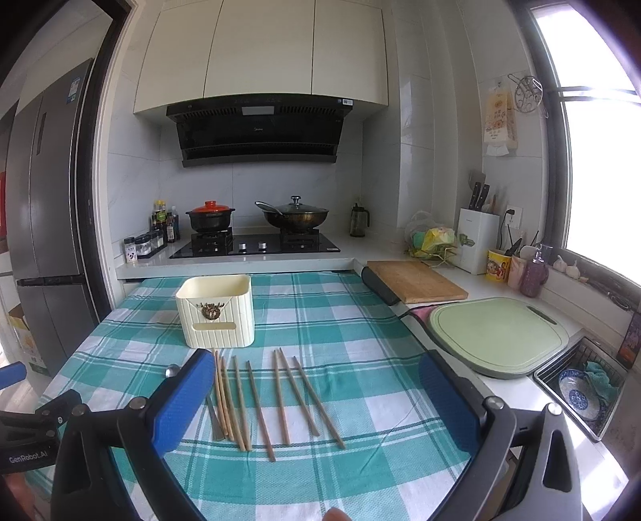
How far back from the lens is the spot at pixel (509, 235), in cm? about 72.5 cm
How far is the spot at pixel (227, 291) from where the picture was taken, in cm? about 57.5 cm
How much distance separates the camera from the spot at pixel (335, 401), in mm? about 374 mm
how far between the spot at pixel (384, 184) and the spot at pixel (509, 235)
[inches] about 25.7 in
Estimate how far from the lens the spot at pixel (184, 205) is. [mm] about 1294 mm
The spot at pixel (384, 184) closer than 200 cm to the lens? yes
